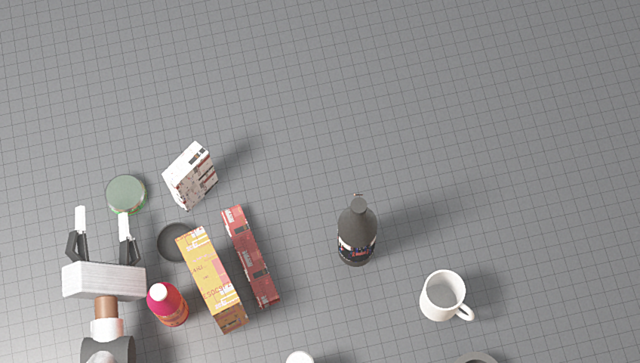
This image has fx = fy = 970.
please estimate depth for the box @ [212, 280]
182 cm
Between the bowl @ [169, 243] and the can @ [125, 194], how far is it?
14 cm
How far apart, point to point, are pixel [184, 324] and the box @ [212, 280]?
22 cm
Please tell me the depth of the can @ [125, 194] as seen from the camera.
205 cm
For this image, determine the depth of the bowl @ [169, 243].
204 cm
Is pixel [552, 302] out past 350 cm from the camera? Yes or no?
no
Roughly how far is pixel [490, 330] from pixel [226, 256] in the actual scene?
56 cm
